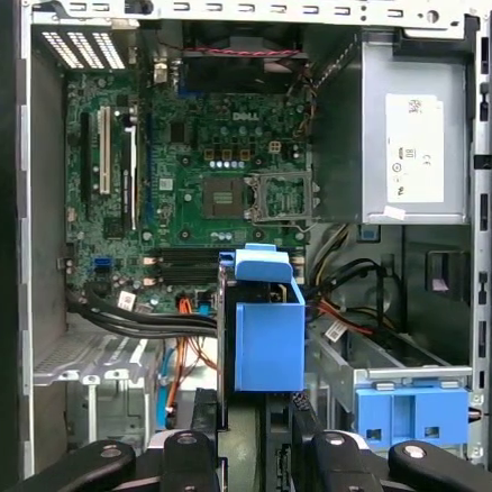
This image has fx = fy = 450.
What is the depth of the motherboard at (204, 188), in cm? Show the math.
Actual size ≈ 24.4 cm
Edge pixels: (66, 188), (311, 188)
Size in pixels = 311 - 66 = 245 px
Depth = focal length · actual size / size in pixels = 450 · 24.4 / 245 = 44.8 cm
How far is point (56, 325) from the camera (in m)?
0.426
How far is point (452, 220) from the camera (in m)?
0.324
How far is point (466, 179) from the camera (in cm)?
32.3
